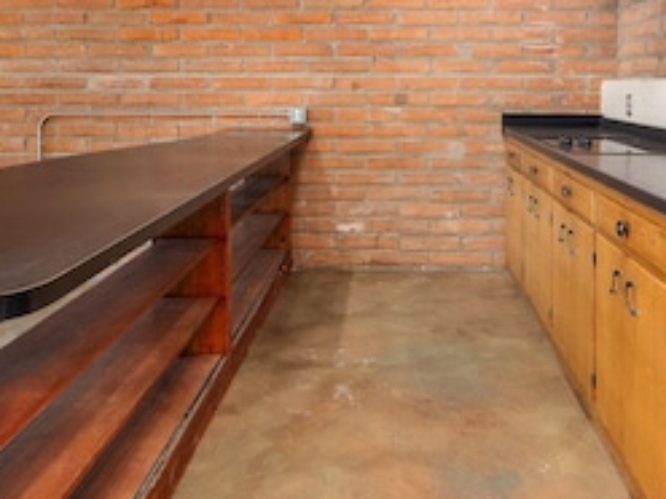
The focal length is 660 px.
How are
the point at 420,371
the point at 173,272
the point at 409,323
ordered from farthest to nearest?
the point at 409,323 → the point at 420,371 → the point at 173,272

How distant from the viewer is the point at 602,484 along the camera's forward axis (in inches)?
83.0

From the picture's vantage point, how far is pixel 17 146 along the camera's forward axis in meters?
4.34

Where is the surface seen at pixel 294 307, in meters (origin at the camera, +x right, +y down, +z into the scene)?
(-0.18, 0.27, 3.68)

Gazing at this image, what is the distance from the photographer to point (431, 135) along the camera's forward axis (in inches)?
158

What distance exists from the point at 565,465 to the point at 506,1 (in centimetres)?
270

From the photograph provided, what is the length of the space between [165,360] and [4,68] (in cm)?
301

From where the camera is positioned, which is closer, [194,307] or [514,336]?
[194,307]

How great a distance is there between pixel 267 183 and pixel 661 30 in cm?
231

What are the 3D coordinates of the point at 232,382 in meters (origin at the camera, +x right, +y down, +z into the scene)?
(-0.38, 0.49, 2.83)

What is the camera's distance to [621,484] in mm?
2102

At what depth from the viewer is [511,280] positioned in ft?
13.0

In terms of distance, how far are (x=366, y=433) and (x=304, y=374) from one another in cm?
52

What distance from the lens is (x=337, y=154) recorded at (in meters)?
4.13

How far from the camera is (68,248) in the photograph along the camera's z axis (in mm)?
1274

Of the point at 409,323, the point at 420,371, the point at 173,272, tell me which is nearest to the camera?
the point at 173,272

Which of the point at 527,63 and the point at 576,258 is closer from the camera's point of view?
the point at 576,258

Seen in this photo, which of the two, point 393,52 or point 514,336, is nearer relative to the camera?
point 514,336

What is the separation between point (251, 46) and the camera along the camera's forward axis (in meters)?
4.04

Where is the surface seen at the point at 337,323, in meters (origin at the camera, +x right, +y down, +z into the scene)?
(0.04, 0.33, 3.44)

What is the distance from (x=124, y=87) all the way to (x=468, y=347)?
8.75 ft

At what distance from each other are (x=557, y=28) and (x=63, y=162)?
286 cm

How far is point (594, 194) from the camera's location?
7.01 feet
